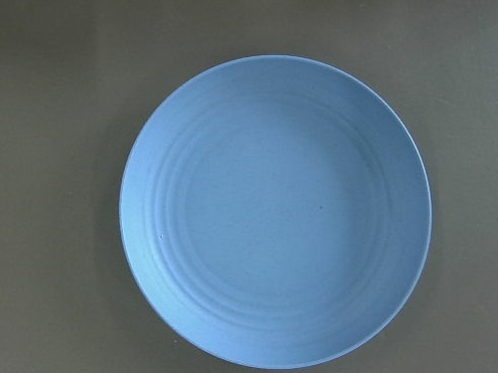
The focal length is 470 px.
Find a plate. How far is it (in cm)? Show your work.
Location: (275, 193)
Endpoints: (259, 57), (291, 367)
Span in the image = √((291 − 259)² + (367 − 57)²) = 312 px
True span ≈ 22.7 cm
Distance = focal length × true span / span in the image = 470 × 22.7 / 312 = 34.2 cm
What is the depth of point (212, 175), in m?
0.361
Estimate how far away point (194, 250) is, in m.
0.356
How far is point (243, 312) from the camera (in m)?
0.353
